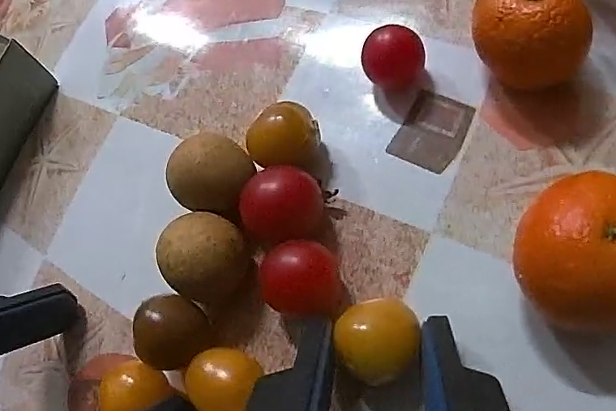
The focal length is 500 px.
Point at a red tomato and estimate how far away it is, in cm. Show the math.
Pixel: (280, 203)
Edges: (240, 213), (323, 194)
Size in pixels = sqrt((323 - 240)^2 + (213 - 194)^2) = 85 px
Actual size ≈ 2.3 cm
Distance from the camera = focal length * actual size / size in pixels = 500 * 2.3 / 85 = 13.5 cm
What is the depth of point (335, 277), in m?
0.13
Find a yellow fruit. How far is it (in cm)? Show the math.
Pixel: (378, 335)
Edges: (367, 301), (389, 380)
Size in pixels = sqrt((389 - 367)^2 + (380 - 301)^2) = 82 px
Actual size ≈ 2.0 cm
Distance from the camera = focal length * actual size / size in pixels = 500 * 2.0 / 82 = 12.2 cm
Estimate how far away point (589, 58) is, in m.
0.15
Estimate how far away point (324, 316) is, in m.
0.13
